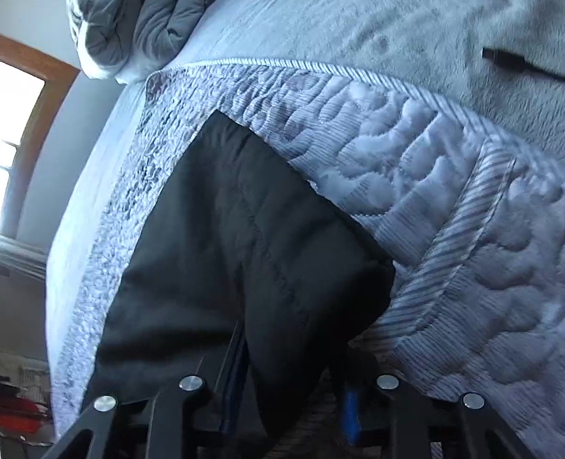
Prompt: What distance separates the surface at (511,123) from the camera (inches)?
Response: 3.9

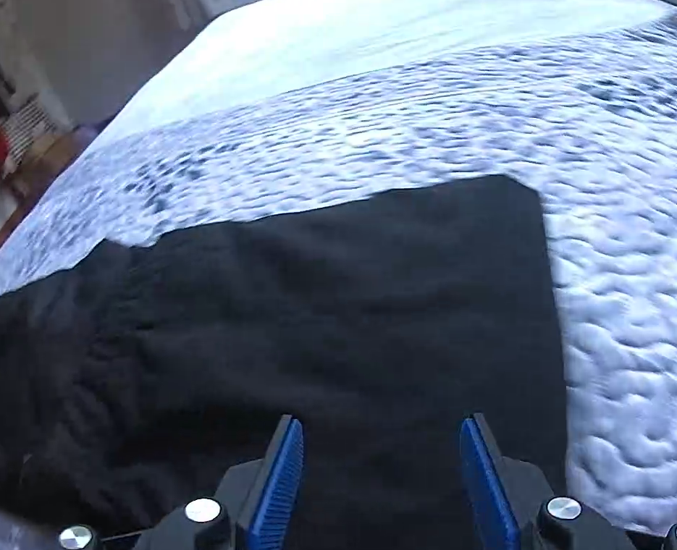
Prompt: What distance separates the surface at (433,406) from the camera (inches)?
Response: 6.9

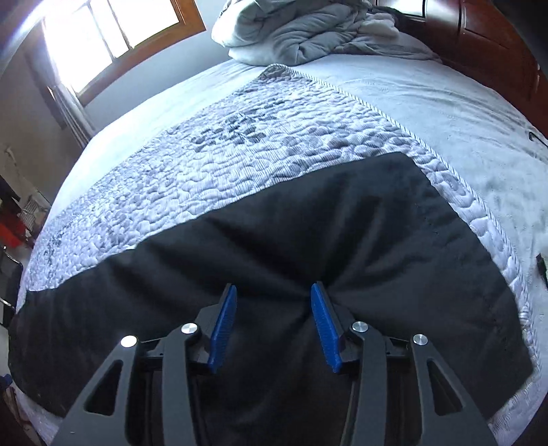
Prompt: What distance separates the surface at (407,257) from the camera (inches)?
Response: 4.3

